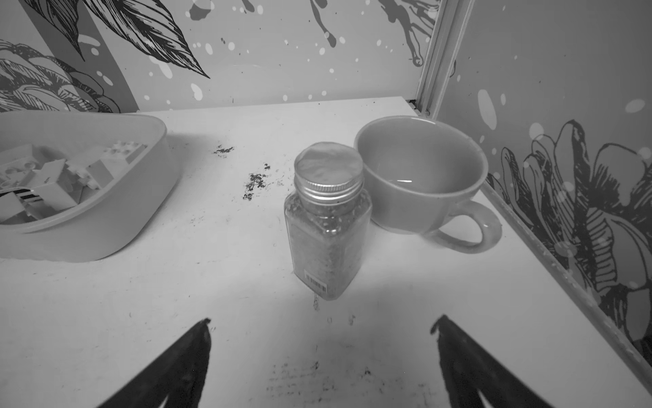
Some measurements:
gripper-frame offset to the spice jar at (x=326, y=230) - Right 0 inches / up 0 inches / forward 2 inches
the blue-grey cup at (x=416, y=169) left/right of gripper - Right
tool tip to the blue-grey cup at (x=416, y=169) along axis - 8 inches
